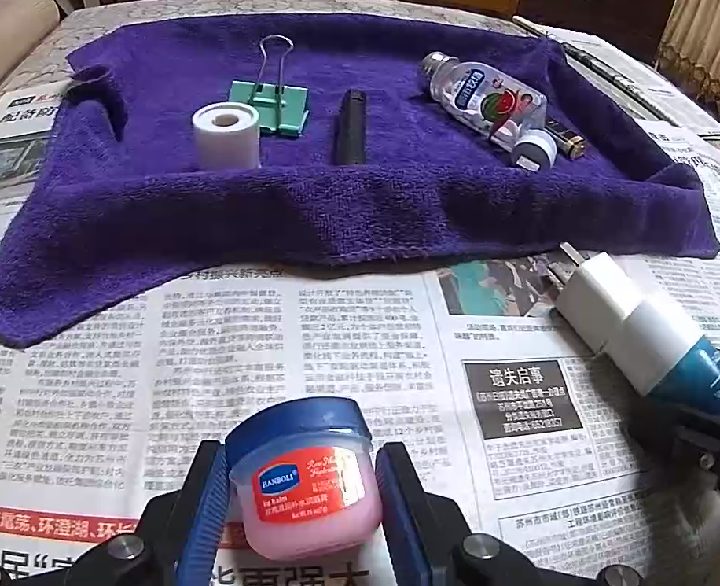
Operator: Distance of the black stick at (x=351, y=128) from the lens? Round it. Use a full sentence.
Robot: Looking through the camera, the black stick at (x=351, y=128) is about 22 cm away.
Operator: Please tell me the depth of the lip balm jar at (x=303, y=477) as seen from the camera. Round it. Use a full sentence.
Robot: The distance between the lens and the lip balm jar at (x=303, y=477) is 10 cm.
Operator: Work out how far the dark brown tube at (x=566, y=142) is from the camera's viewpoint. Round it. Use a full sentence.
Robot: The camera is separated from the dark brown tube at (x=566, y=142) by 28 cm.
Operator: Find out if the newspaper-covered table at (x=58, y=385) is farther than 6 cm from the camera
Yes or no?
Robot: yes
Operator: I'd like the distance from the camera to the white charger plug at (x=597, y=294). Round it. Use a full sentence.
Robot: Along the camera's viewing axis, the white charger plug at (x=597, y=294) is 17 cm out.
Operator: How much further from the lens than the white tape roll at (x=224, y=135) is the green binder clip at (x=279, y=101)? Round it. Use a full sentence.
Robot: With the white tape roll at (x=224, y=135) set to zero depth, the green binder clip at (x=279, y=101) sits at 5 cm.
